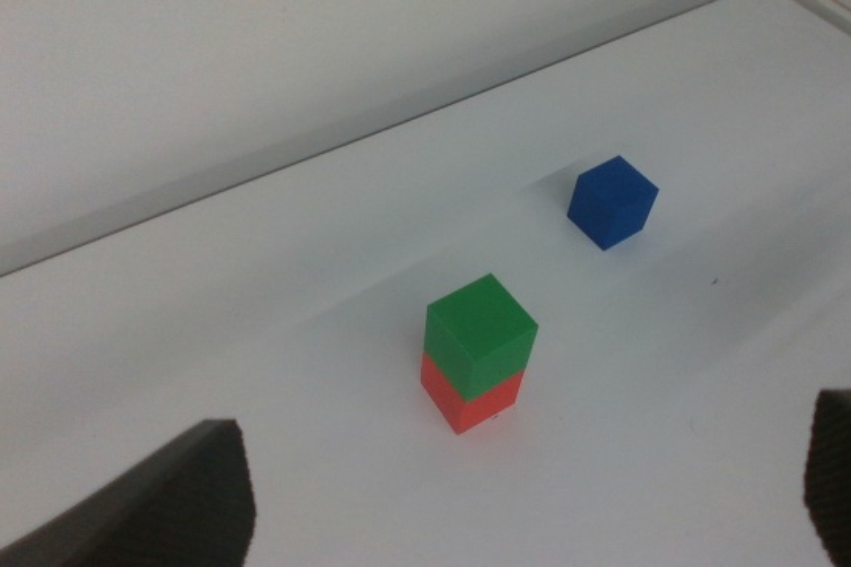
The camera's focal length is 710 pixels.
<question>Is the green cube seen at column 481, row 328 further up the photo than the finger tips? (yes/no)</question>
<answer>yes</answer>
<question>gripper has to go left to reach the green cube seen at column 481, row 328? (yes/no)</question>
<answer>yes</answer>
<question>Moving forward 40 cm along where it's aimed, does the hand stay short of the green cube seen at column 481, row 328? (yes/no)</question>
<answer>no</answer>
